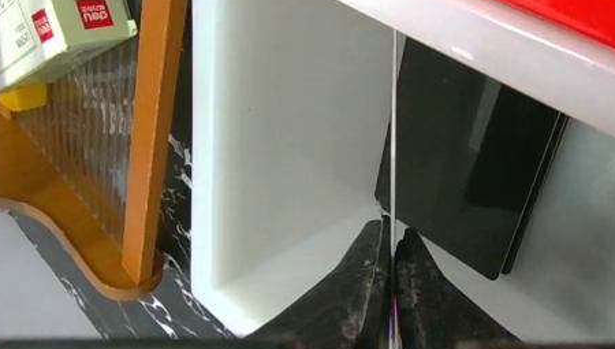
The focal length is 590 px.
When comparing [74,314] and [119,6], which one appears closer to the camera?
[119,6]

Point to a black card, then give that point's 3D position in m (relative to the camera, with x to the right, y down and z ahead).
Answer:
(469, 163), at (0.052, -0.004, 0.185)

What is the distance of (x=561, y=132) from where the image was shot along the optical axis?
0.532ft

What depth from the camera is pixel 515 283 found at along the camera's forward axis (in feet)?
0.636

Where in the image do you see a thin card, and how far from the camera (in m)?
(394, 136), 0.200 m

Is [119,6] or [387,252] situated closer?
[387,252]

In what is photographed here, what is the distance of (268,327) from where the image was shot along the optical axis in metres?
0.087

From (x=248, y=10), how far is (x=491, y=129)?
8.3 cm

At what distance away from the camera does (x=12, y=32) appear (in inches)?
11.70

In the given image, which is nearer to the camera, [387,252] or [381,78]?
[387,252]

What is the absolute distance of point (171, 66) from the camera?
27.4 cm

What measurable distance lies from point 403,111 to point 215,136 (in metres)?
0.074

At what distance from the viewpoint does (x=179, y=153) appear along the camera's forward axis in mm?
332

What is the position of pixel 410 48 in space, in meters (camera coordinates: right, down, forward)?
(0.033, -0.040, 0.186)

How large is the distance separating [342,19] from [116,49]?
0.608 ft

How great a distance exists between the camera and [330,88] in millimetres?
171

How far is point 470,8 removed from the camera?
0.087 meters

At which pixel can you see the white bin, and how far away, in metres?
[286,107], 0.160 metres

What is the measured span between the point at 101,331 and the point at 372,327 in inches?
19.88

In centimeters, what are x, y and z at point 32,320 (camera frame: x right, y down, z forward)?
(-24.2, 13.1, 57.4)
